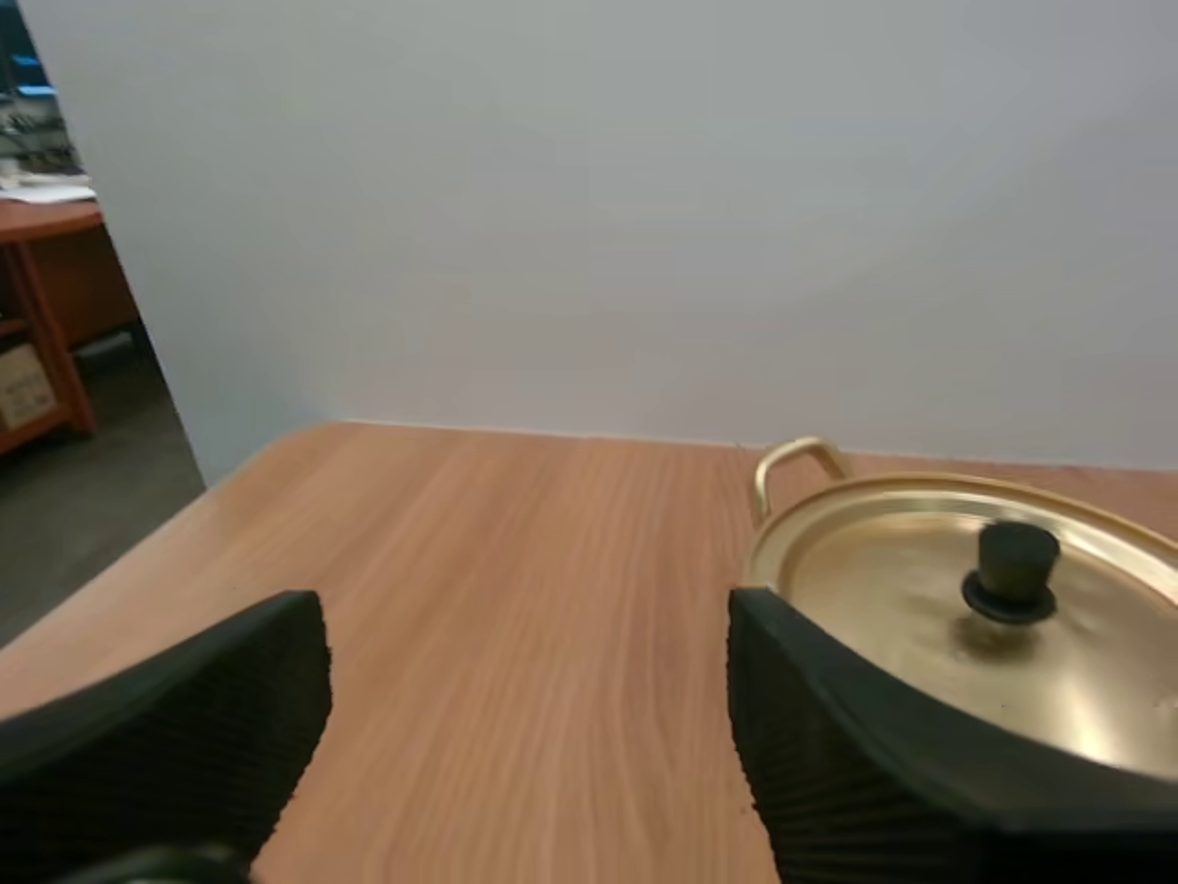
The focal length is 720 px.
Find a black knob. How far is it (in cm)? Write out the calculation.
Location: (1013, 569)
Endpoints: (1006, 622), (1013, 521)
Apparent size = √((1013 − 1006)² + (622 − 521)²) = 101 px
True size ≈ 3.2 cm
Distance from the camera = focal length × true size ÷ apparent size = 720 × 3.2 ÷ 101 = 22.8 cm
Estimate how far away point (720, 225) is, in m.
0.43
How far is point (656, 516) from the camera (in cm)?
42.5
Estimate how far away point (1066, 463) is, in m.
0.46
